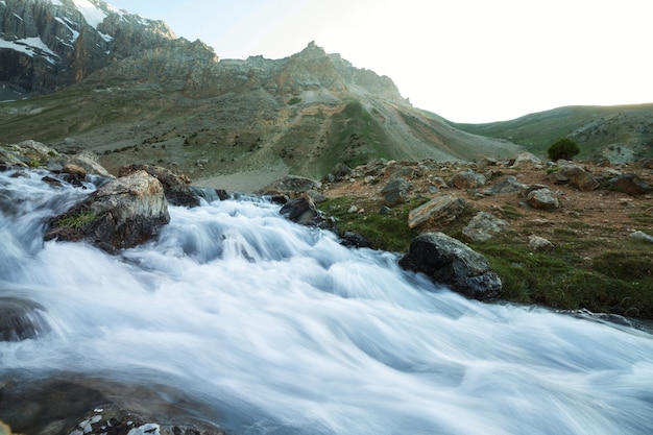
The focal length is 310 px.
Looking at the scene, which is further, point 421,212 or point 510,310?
point 421,212

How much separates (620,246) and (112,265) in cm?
1460

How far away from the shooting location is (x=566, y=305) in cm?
828

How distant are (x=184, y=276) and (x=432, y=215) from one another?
30.1ft

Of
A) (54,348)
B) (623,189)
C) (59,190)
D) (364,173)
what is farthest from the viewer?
(364,173)

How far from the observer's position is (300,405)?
4637mm

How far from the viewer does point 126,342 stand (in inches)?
213

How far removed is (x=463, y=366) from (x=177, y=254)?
8.46m

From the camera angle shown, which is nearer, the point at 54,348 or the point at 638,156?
the point at 54,348

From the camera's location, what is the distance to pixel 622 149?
78875 mm

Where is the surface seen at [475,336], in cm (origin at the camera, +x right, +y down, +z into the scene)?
(355, 284, 744)

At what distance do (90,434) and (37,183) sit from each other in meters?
13.6

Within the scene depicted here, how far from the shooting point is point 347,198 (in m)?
18.3

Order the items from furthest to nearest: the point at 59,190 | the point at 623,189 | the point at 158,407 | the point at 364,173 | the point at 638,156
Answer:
the point at 638,156 → the point at 364,173 → the point at 623,189 → the point at 59,190 → the point at 158,407

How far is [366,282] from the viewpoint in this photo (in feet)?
32.1

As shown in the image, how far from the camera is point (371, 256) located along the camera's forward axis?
11.6 metres

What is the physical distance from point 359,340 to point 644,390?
16.9ft

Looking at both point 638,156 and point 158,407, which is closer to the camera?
point 158,407

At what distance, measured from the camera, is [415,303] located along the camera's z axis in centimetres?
906

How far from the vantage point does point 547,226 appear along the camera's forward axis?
11.5 m

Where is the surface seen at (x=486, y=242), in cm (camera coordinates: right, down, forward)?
(565, 88, 1099)

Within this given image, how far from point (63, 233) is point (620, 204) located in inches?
775

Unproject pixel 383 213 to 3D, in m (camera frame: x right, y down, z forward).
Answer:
(2.67, -0.20, 14.63)
